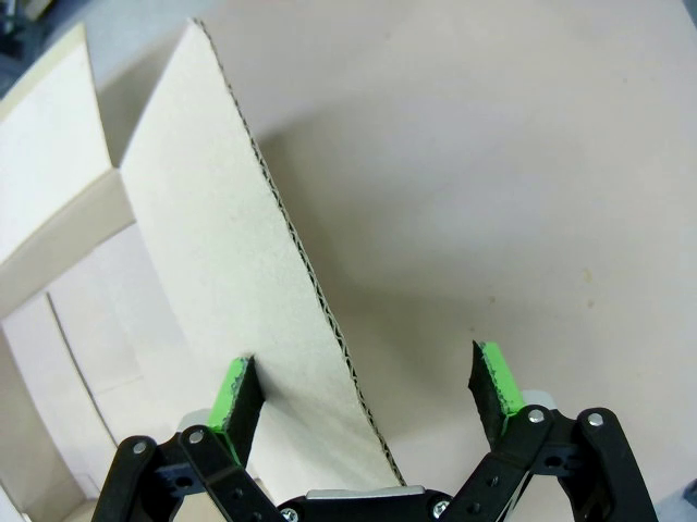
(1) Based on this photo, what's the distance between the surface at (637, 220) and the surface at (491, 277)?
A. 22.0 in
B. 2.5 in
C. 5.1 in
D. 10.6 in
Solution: C.
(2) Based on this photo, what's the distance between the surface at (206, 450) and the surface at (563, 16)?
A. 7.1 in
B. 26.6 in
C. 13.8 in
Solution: C.
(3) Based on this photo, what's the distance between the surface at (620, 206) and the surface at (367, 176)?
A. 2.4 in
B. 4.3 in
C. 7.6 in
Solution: C.
